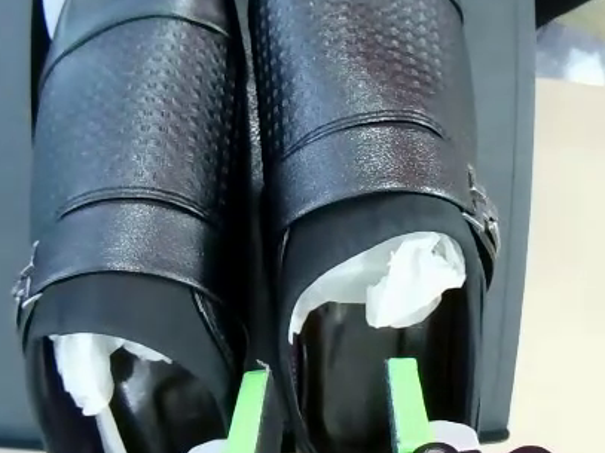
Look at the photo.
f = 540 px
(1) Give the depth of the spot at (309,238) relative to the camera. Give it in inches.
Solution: The camera is 5.8 inches from the spot at (309,238).
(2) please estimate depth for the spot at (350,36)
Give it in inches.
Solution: That's 6.5 inches.
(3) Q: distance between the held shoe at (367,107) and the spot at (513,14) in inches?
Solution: About 4.7 inches.
